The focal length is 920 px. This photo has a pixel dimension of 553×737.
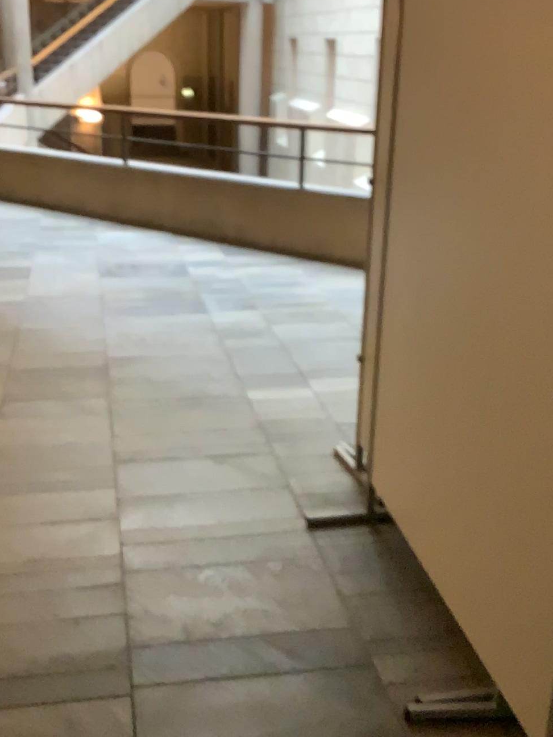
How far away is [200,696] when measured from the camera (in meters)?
2.18

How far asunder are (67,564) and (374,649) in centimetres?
93

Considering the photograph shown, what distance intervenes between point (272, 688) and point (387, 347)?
1.03 m

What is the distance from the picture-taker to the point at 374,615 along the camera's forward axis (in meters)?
2.51

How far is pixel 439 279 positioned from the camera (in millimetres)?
2263

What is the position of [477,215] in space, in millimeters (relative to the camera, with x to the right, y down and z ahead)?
(435, -333, 2017)

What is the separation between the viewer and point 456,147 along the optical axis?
2.12m

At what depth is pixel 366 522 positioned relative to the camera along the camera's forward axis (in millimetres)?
2969

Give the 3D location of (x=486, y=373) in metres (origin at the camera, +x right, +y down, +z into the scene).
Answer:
(0.45, 0.01, 2.01)

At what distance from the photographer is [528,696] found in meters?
1.88

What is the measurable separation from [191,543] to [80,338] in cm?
207

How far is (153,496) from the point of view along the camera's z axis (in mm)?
3105

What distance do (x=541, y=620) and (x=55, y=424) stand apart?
2.32 meters

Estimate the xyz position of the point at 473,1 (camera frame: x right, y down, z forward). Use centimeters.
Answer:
(42, -79, 199)

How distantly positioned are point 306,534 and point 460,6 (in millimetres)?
1603

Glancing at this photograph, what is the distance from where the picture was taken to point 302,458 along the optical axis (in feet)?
11.2

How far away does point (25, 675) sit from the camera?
2.22 m
